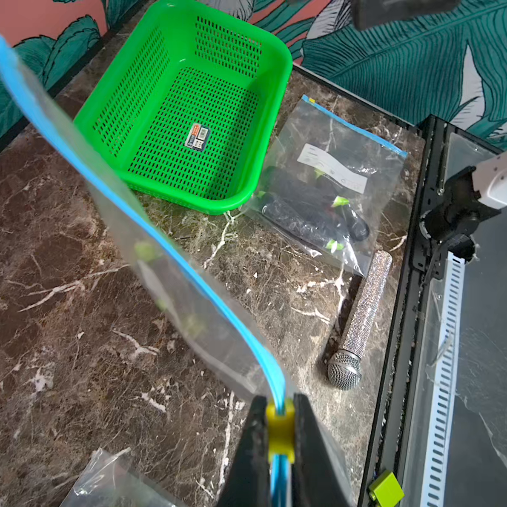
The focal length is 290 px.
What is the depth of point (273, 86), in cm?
55.7
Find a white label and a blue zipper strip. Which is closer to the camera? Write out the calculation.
White label: at (314, 156), depth: about 55.3 cm
Blue zipper strip: at (374, 137), depth: about 64.3 cm
Compare the depths: 55.3 < 64.3
Closer: white label
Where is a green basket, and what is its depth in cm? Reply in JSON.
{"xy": [198, 68], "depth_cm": 60.3}
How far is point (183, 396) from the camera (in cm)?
40.4
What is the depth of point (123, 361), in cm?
40.2
